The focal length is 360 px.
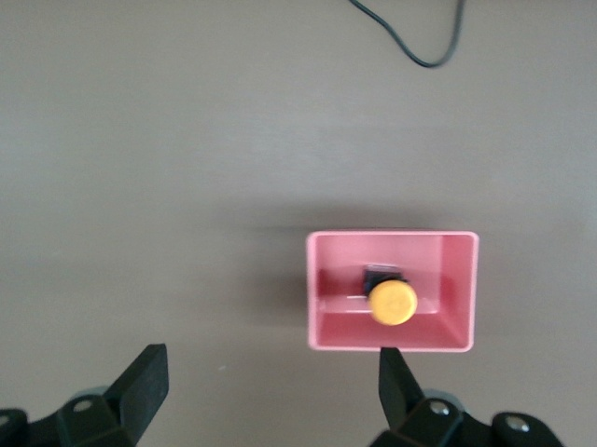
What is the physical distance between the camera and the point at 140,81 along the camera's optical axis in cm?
37.7

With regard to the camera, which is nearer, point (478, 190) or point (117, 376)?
point (478, 190)

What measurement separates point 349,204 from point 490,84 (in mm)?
183

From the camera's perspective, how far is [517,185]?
36.5 cm

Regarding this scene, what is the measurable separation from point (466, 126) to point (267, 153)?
20.4 cm

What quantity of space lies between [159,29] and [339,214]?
0.879 feet

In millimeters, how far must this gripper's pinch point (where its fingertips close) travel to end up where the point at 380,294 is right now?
162

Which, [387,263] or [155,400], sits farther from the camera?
[387,263]

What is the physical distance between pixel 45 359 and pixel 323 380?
328 millimetres

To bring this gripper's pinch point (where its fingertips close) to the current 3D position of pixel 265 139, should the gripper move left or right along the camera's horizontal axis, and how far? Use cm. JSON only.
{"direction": "left", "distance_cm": 2.6}

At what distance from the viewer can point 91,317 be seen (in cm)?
41.2

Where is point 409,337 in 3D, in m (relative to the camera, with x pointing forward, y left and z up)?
(0.343, -0.103, -0.108)

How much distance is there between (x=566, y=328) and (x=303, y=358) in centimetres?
28.2

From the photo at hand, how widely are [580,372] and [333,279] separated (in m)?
0.283

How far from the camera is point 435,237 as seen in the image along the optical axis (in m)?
0.375

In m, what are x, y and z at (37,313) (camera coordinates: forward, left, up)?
(0.416, 0.306, -0.103)

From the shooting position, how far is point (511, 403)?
0.392 metres

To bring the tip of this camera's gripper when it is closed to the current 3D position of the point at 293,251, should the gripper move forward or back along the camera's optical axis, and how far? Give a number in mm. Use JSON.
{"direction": "forward", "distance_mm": 224}

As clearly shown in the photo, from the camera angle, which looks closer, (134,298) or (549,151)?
(549,151)

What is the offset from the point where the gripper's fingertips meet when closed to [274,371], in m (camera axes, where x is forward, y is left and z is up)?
(0.242, 0.019, -0.105)

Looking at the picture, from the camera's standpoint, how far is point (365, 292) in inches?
14.71

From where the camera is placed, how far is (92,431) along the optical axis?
0.095m

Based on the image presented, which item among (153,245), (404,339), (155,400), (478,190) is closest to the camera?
(155,400)

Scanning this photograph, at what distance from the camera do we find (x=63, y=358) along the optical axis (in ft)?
1.380

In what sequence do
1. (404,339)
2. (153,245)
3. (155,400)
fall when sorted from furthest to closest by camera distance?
(153,245), (404,339), (155,400)

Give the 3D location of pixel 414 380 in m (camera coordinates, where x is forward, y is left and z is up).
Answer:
(0.121, -0.038, -0.053)

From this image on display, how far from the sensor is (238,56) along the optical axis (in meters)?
0.368
